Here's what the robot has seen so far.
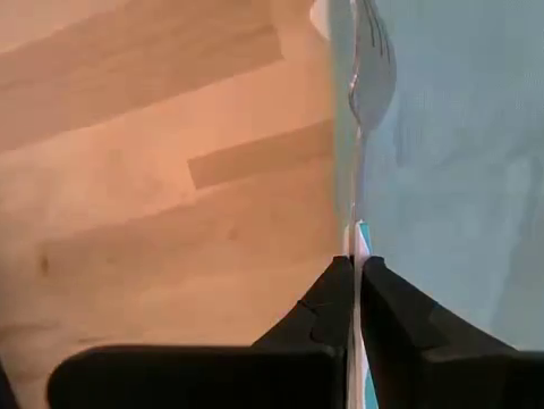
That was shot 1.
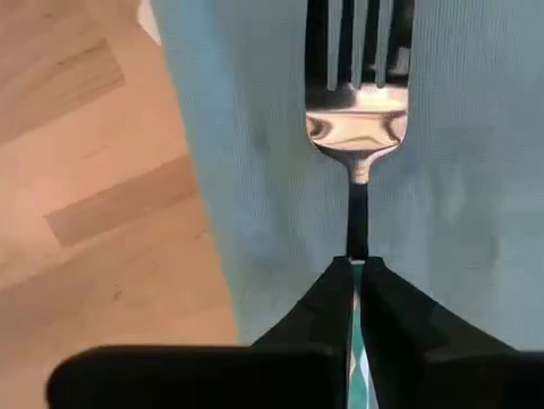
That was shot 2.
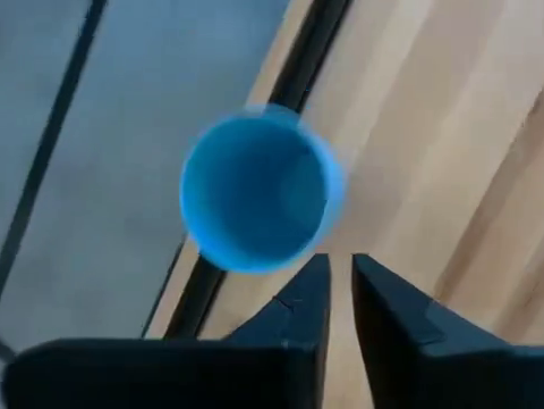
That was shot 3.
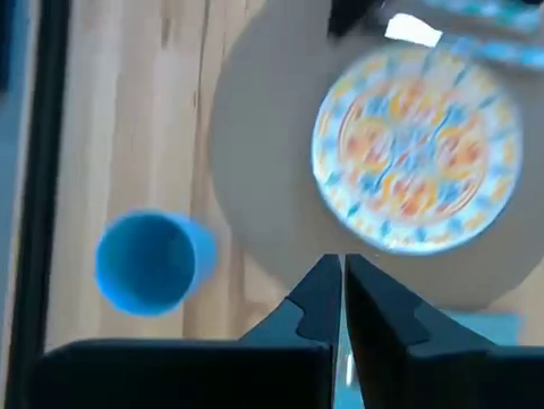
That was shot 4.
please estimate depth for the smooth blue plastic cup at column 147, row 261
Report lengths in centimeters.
34
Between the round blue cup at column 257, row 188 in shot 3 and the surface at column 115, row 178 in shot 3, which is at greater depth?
surface at column 115, row 178 in shot 3
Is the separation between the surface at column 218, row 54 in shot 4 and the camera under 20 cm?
no
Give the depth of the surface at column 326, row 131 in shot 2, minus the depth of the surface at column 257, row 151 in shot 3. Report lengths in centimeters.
-15
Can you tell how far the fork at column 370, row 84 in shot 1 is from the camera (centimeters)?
14
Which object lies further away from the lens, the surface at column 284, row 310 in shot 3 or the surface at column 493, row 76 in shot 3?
surface at column 493, row 76 in shot 3
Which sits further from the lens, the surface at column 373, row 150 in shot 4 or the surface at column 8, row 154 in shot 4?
surface at column 8, row 154 in shot 4
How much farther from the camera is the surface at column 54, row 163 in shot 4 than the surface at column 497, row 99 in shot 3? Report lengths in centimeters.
18
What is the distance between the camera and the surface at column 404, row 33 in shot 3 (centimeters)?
24
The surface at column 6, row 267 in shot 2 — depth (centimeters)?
16
